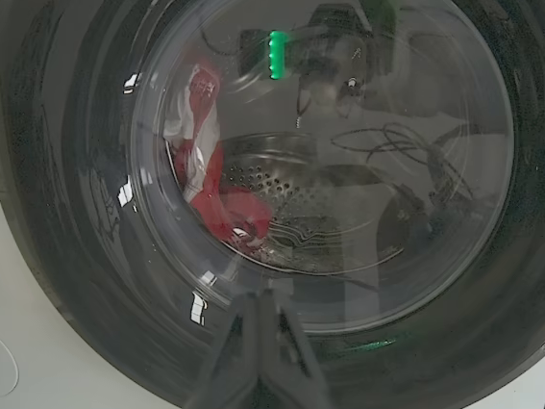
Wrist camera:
Tell me if point 138,225 is farther away than point 38,404. True or false?
Answer:
false
Estimate the distance from the camera to point 495,217.
Answer:
14.0in
what is distance of point 373,5 to the camera
Answer:
13.0in
Is point 105,216 more than 20in from where the picture was taken? True or false?
Answer:
false
Estimate, in the real 3D scene, the distance from point 105,216 to point 38,404.
Answer:
10.8in
please estimate depth for point 91,96
Answer:
12.8in
I want to know how far point 492,153 is from the camera.
Answer:
13.6in
